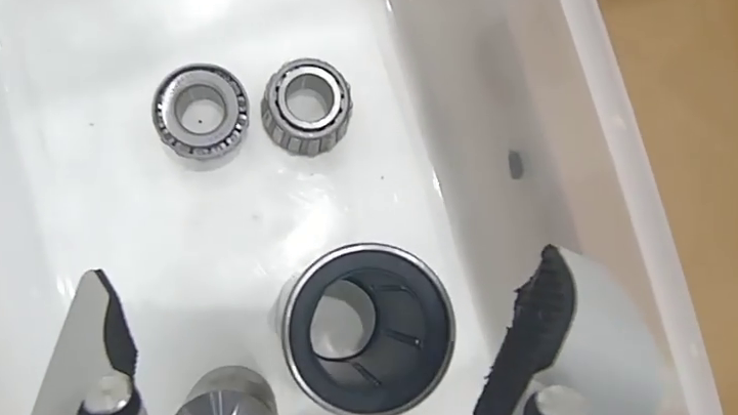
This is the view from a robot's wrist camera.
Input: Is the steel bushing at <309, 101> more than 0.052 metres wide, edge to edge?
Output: Nope
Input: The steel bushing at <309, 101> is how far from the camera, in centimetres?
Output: Along the camera's viewing axis, the steel bushing at <309, 101> is 20.4 centimetres out.
